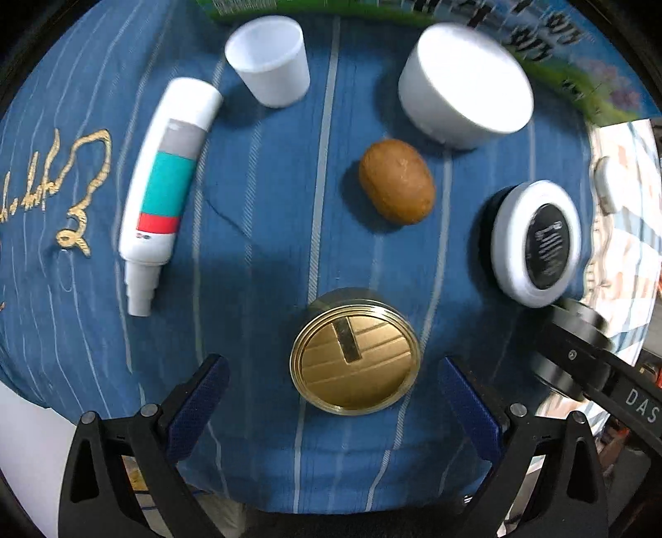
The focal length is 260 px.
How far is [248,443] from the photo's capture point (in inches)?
7.80

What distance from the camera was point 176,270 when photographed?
0.531 feet

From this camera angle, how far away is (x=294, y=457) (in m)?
0.204

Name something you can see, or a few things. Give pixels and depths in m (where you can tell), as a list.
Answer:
- blue cloth (257,198): 0.153 m
- milk carton (538,45)

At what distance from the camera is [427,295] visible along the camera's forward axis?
16.9 centimetres

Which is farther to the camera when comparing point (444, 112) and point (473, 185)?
point (473, 185)

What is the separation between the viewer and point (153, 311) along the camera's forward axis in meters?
0.168

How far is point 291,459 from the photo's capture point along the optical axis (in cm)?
20.4

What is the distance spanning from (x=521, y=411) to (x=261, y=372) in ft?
0.561

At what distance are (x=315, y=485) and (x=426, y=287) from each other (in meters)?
0.245

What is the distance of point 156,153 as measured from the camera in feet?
0.376

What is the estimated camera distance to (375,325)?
0.451 feet

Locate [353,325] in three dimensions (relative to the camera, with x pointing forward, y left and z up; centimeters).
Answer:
(13.7, -1.1, -2.5)

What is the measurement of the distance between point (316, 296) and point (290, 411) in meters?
0.103

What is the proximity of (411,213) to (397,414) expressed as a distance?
163 millimetres

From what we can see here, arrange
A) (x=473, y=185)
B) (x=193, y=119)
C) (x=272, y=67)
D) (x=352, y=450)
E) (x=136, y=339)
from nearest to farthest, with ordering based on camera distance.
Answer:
1. (x=272, y=67)
2. (x=193, y=119)
3. (x=473, y=185)
4. (x=136, y=339)
5. (x=352, y=450)

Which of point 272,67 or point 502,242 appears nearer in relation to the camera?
point 272,67

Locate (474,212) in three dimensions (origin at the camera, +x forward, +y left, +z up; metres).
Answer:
(0.156, -0.101, 0.048)
